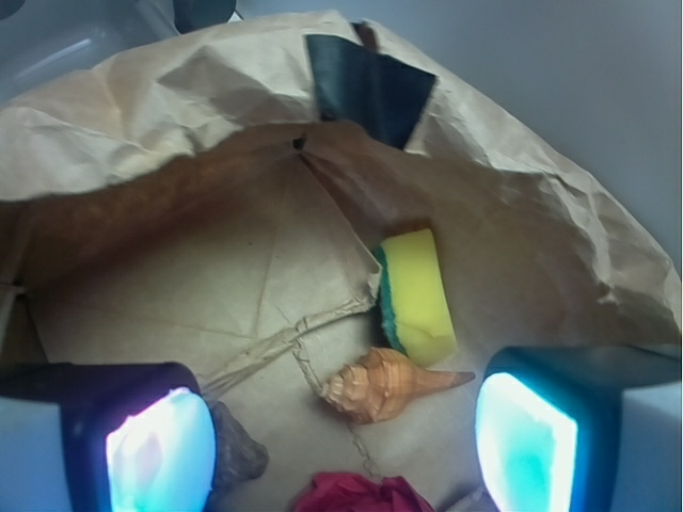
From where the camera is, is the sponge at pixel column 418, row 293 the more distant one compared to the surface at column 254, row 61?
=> yep
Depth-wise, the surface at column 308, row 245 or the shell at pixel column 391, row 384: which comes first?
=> shell at pixel column 391, row 384
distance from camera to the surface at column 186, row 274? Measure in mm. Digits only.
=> 168
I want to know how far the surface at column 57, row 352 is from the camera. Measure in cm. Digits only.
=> 14.4
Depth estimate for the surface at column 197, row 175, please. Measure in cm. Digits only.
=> 17.7
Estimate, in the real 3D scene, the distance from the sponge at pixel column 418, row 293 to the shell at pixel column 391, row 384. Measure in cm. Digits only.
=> 4.2
